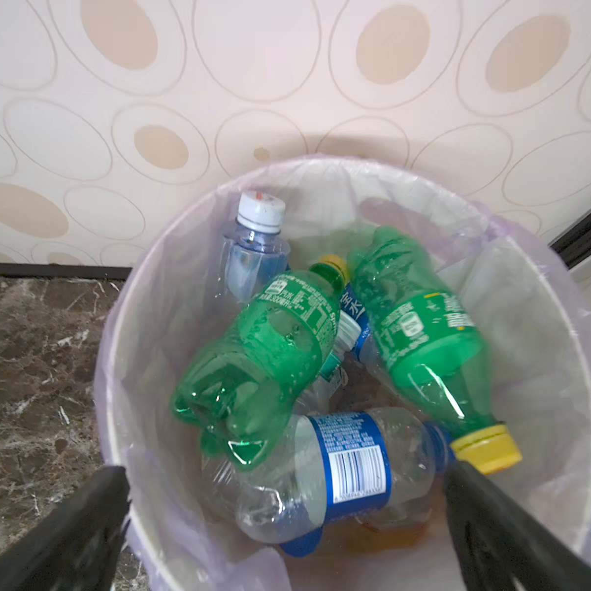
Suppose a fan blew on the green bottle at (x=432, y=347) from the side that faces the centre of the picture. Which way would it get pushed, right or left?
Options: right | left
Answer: right
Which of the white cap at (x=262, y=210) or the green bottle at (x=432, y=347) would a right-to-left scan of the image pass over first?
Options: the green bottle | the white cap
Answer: the green bottle
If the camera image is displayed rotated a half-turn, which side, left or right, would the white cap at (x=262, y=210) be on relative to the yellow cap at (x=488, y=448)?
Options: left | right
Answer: right
